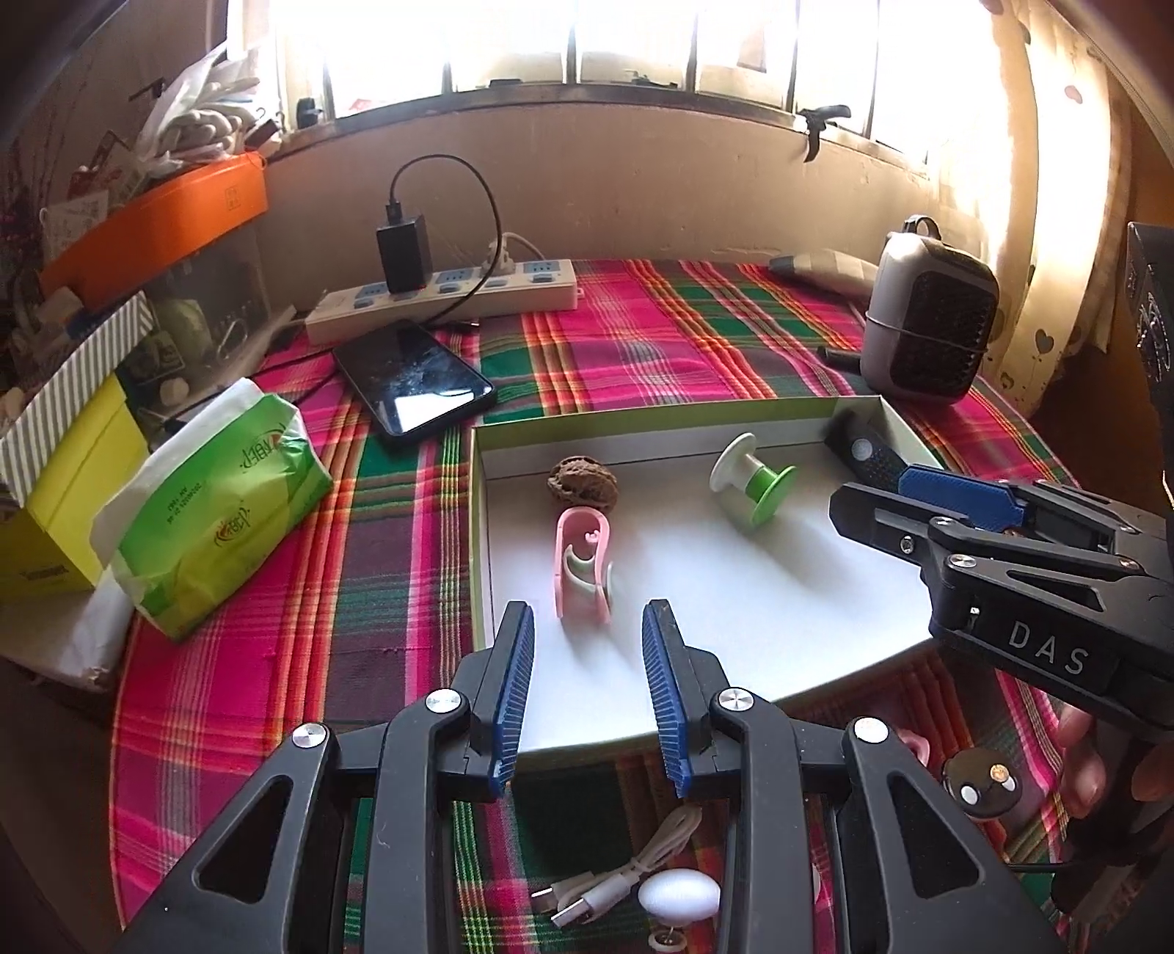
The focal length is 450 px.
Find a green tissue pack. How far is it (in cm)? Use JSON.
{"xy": [210, 505], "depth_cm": 16.8}
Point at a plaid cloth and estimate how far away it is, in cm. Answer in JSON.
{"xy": [352, 621], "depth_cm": 17.4}
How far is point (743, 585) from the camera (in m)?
0.19
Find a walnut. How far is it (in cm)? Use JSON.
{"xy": [580, 481], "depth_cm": 19.4}
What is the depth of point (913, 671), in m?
0.15
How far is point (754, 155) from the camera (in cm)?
41.2
